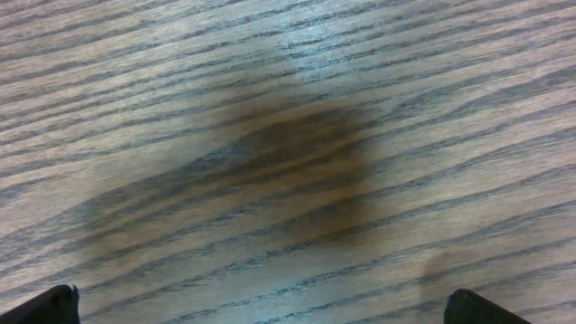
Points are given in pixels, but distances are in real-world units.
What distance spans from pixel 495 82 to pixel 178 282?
0.363 ft

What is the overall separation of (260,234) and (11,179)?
0.258ft

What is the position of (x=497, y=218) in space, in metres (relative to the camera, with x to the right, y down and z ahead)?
(0.062, 0.017, 0.109)

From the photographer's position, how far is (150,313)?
0.11m

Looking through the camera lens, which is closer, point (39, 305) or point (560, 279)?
point (39, 305)

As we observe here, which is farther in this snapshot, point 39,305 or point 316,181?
point 316,181

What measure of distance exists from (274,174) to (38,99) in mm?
73

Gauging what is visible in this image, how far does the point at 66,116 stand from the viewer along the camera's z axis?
10.5cm

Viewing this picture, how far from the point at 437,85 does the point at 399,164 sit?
0.080 ft

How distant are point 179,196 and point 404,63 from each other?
76 millimetres

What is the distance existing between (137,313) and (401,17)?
0.12 meters

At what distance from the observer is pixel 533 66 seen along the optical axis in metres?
0.10

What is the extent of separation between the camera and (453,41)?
10.3cm

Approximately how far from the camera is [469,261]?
11.0 centimetres

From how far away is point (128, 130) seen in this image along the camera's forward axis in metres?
0.10

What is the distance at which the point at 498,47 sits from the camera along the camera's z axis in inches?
4.05

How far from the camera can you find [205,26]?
0.10 meters

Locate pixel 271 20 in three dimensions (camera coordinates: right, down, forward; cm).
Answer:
(-0.5, -3.9, 10.2)

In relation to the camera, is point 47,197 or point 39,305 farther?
point 47,197

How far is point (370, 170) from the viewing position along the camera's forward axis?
107mm

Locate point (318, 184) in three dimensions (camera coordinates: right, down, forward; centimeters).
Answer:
(0.9, 0.7, 10.8)
